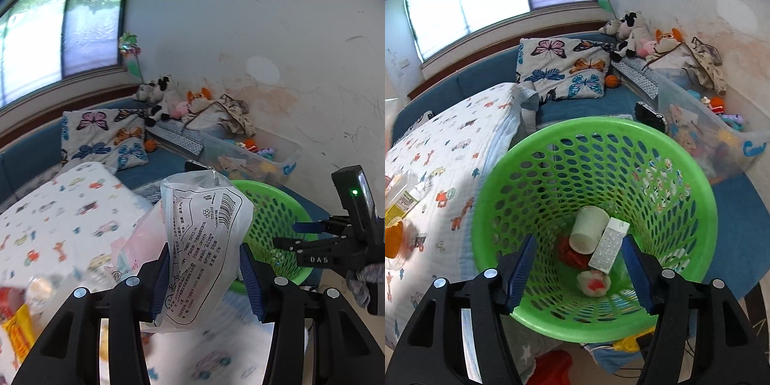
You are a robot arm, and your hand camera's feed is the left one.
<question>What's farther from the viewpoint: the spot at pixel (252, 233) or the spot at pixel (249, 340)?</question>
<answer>spot at pixel (252, 233)</answer>
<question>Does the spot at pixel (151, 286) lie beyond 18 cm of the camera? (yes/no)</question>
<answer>no</answer>
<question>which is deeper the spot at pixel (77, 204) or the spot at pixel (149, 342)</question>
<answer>spot at pixel (77, 204)</answer>
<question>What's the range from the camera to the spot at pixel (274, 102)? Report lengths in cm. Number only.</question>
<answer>77.9</answer>
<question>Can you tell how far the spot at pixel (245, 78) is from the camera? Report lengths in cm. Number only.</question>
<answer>82.8</answer>
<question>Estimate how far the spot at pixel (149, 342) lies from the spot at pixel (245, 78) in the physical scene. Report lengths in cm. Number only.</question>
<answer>110.3</answer>
